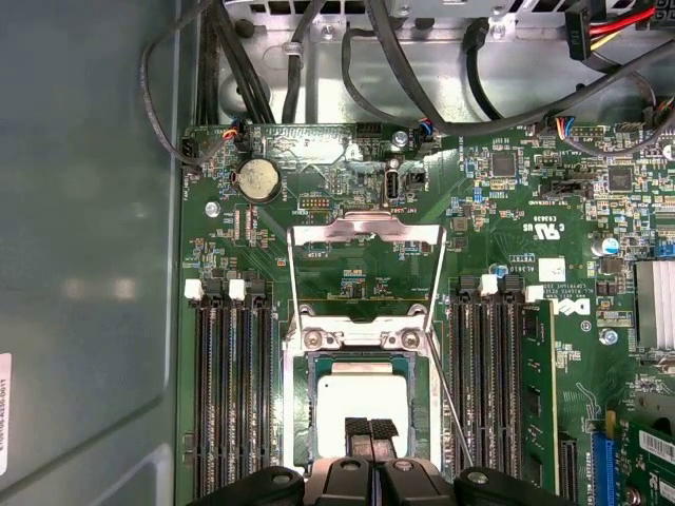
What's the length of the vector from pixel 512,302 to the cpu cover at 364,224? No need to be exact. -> 9 cm
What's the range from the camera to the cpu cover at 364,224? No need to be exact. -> 16 cm
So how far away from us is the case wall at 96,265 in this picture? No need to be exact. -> 14 cm
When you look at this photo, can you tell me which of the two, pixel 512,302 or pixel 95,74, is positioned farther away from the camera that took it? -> Pixel 512,302
